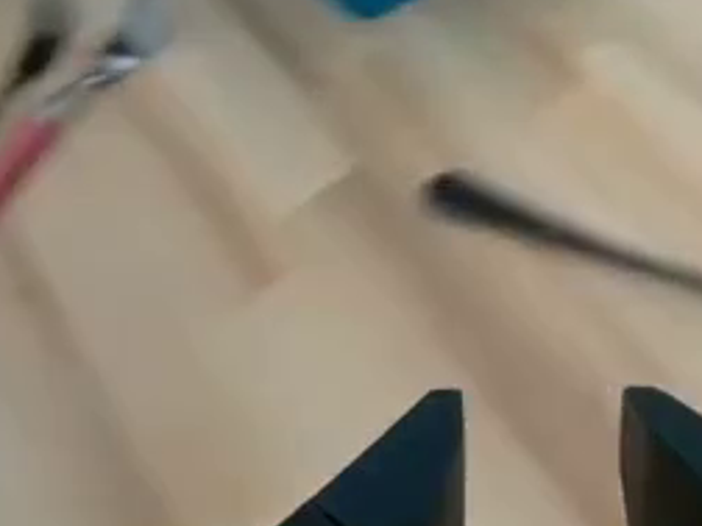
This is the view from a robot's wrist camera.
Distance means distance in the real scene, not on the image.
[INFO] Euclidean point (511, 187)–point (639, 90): 6.8 cm
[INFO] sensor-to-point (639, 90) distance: 35.5 cm
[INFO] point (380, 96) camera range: 39.6 cm
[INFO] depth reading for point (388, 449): 8.6 cm
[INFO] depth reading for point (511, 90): 37.5 cm
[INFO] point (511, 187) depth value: 34.8 cm
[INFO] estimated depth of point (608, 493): 27.4 cm
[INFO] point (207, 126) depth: 41.7 cm
